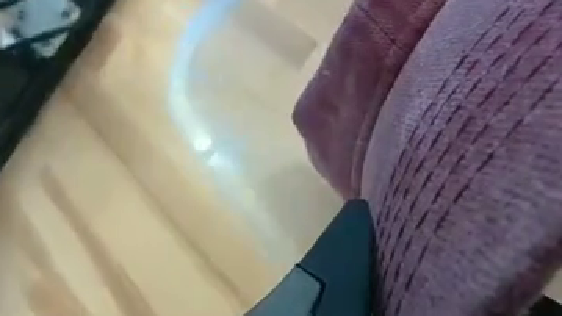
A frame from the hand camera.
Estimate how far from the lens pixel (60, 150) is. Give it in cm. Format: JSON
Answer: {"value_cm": 46.6}
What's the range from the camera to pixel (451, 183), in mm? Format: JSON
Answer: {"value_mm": 72}
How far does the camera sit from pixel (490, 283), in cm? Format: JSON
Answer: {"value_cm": 6.1}
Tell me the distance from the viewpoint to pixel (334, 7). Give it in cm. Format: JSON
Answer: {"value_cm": 35.6}
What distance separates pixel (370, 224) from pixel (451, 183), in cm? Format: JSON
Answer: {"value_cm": 2.2}
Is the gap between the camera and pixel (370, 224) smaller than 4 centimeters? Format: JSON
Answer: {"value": false}
